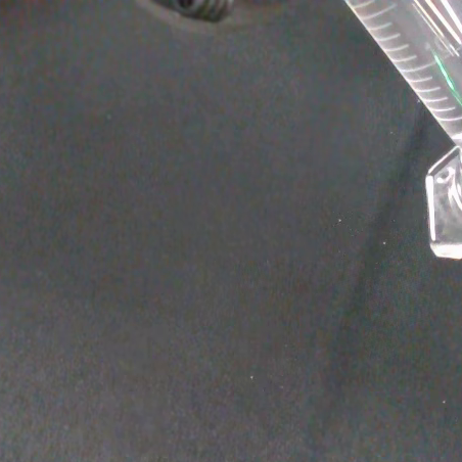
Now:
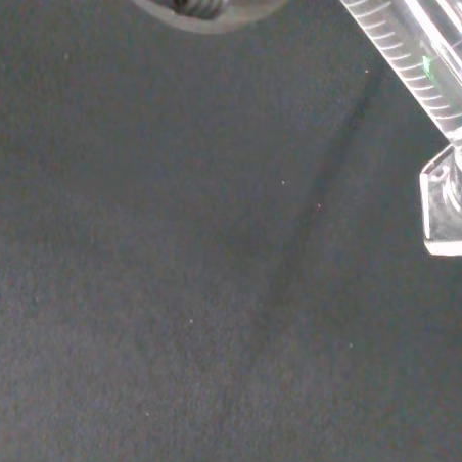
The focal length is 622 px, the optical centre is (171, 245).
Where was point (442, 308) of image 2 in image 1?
out of view
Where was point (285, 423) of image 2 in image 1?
out of view
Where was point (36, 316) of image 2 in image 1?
[85, 376]
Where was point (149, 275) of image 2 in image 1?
[202, 328]
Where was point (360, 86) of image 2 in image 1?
[413, 116]
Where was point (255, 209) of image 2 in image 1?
[311, 250]
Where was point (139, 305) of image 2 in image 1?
[193, 361]
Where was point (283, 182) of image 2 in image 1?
[340, 221]
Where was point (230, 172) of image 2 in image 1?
[280, 214]
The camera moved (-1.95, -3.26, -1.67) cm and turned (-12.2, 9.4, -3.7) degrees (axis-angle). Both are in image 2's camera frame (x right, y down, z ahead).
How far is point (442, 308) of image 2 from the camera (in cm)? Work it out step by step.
In image 1: out of view, so can't triangulate
Depth ≈ 27.8 cm
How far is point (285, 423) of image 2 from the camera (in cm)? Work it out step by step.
In image 1: out of view, so can't triangulate
Depth ≈ 27.3 cm
